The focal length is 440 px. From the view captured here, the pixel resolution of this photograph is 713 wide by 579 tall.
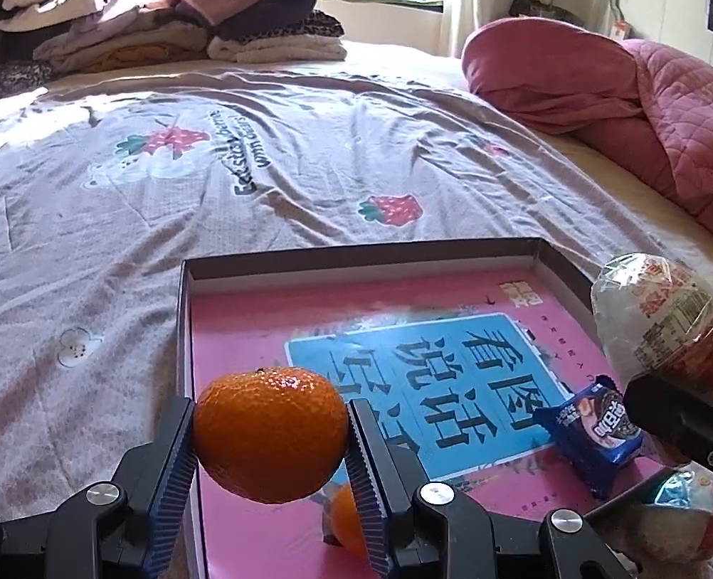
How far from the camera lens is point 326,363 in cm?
26.0

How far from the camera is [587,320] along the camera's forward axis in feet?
1.05

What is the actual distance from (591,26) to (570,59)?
277.1cm

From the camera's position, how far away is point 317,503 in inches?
7.36

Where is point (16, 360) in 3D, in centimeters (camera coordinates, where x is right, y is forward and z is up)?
(-20.5, 20.6, -4.4)

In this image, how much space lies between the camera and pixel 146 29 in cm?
93.1

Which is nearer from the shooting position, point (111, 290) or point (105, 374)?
point (105, 374)

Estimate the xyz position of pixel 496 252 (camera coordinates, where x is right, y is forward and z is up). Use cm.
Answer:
(12.0, 36.1, 3.1)

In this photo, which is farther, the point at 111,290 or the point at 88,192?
the point at 88,192

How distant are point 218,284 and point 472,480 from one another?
205mm

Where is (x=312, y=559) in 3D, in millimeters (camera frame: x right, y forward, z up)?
(-14, 163, -116)

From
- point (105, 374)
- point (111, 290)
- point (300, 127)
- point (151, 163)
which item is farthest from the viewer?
point (300, 127)

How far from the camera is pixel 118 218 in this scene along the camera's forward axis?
13.77 inches

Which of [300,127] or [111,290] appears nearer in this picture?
[111,290]

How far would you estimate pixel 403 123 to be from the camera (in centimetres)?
62.8

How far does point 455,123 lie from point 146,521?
67.6 centimetres

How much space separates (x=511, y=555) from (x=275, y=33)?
1219 mm

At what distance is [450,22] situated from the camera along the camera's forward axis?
2570 millimetres

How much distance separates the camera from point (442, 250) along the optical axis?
0.34 metres

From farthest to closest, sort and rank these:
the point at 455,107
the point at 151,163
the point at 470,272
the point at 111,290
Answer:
the point at 455,107
the point at 151,163
the point at 470,272
the point at 111,290

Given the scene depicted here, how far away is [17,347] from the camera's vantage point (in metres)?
0.21

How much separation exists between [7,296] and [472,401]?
0.33 metres
